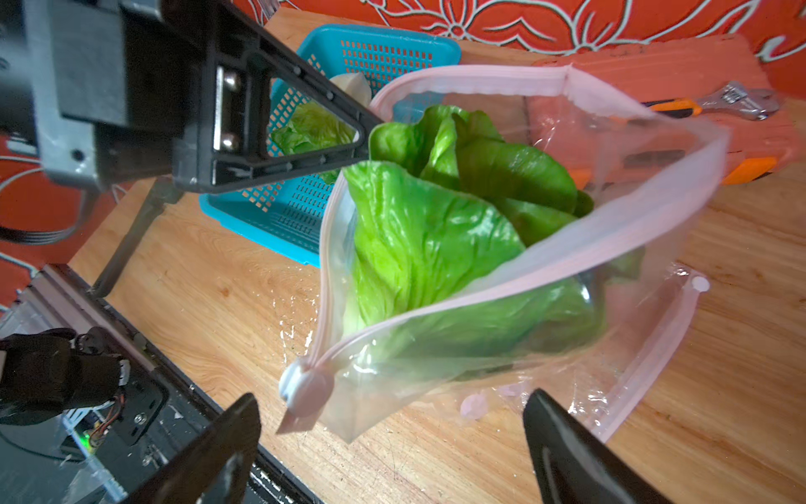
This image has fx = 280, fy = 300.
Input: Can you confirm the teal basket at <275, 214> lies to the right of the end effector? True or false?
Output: false
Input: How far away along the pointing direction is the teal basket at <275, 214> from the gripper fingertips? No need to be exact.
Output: 0.39 m
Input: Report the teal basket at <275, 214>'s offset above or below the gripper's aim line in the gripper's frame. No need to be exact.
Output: down 0.08 m
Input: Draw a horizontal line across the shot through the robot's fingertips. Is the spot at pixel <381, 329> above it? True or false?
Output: true
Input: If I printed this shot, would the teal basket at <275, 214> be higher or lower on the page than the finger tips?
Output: higher
